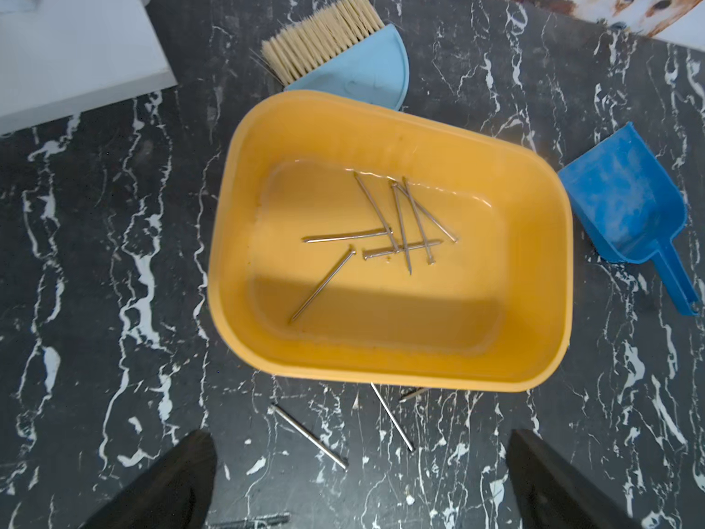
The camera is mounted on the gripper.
Figure out the distance from the fingertips to the blue dustpan seen at (627, 201).
Options: 38 cm | 22 cm
=> 38 cm
What's the distance to the light blue brush from the camera position?
Options: 51 cm | 26 cm
=> 26 cm
Is moving up or moving down in the wrist cam view what aims the gripper at the light blue brush?
Options: down | up
=> up
Does reaching the light blue brush mean moving the hand left or right?
Options: right | left
=> left
